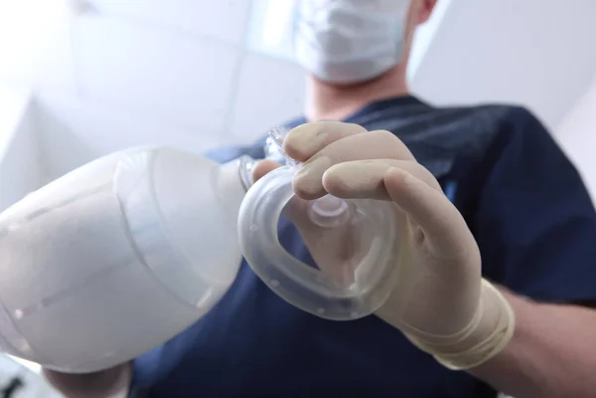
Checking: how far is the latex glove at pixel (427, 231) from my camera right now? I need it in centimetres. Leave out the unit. 44.9
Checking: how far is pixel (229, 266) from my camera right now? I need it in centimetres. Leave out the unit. 54.6
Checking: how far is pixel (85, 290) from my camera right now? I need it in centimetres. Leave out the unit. 49.5
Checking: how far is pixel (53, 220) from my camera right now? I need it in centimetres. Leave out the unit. 49.7
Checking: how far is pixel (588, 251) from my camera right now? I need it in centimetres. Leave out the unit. 58.7
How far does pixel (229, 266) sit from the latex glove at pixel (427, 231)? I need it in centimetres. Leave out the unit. 15.3
